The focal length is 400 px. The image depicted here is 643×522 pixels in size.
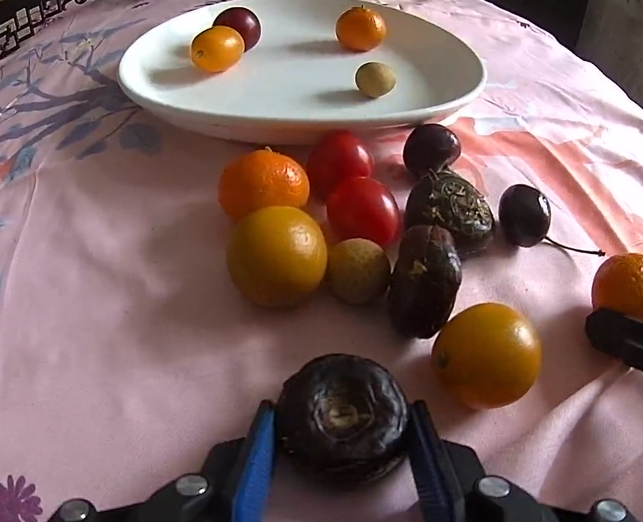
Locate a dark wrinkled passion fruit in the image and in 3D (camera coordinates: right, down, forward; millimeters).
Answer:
(342,409), at (6, 41, 107)

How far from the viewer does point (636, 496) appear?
92 mm

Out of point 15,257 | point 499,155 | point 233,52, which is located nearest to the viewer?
point 15,257

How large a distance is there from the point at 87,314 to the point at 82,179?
0.095m

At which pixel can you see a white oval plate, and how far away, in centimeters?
[425, 95], 25.9 centimeters

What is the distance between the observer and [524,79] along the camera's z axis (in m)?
0.313

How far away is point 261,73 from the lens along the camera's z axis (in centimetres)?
26.7

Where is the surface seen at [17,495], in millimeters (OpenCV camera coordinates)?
(-109, 77, 92)

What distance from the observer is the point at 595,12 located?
43.12 inches

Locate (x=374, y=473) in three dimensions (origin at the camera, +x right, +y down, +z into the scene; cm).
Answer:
(1.4, 5.8, 9.9)

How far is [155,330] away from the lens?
0.142m

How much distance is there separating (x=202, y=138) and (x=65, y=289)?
0.115m

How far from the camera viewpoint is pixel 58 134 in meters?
0.229

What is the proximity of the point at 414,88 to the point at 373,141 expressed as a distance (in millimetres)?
78

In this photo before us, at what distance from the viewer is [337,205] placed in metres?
0.163

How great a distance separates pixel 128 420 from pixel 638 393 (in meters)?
0.198

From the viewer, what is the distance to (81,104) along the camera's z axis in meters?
0.255

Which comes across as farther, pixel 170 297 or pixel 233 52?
pixel 233 52

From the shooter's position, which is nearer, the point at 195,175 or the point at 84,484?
the point at 84,484
